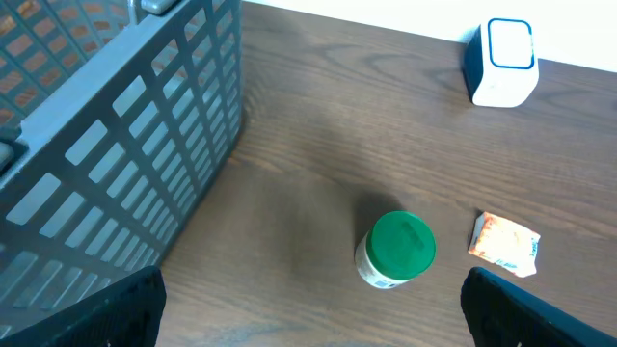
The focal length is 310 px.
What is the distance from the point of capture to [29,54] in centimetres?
34.0

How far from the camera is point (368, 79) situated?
20.68 inches

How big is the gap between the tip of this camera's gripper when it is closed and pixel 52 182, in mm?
153

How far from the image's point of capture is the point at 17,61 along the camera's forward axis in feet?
1.085

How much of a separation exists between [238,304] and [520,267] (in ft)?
1.090

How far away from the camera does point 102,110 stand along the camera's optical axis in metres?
0.162

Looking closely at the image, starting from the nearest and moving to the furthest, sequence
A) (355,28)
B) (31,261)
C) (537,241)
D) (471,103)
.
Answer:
1. (31,261)
2. (537,241)
3. (471,103)
4. (355,28)

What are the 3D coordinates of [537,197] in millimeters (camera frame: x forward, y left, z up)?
(443, -323, -33)

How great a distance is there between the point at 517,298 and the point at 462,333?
344 millimetres

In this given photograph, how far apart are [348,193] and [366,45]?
0.296 metres

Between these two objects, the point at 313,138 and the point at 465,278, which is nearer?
the point at 465,278

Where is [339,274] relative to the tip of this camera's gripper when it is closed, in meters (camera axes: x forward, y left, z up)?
(0.279, -0.035, -0.086)

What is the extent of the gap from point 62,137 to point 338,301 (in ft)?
1.013

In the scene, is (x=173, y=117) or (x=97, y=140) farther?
(x=173, y=117)

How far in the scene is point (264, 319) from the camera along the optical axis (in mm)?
347

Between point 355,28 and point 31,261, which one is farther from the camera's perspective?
point 355,28

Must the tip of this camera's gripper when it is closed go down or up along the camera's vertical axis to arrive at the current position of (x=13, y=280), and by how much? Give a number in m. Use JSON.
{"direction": "down", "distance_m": 0.020}

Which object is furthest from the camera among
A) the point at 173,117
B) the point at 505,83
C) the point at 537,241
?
the point at 505,83

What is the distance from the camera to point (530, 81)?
1.548 feet

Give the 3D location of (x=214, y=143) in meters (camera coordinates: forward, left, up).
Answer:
(0.338, 0.104, 0.033)

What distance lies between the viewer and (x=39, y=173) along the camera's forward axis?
14.1 centimetres

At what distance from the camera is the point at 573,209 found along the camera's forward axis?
0.437 meters

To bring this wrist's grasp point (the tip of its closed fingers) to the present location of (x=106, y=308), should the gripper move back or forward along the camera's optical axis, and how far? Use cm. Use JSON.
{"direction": "back", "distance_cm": 2.2}

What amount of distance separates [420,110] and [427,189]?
0.461 feet

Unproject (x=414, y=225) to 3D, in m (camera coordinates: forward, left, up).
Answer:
(0.320, -0.105, -0.052)

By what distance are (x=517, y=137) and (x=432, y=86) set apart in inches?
6.11

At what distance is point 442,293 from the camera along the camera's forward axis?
372 millimetres
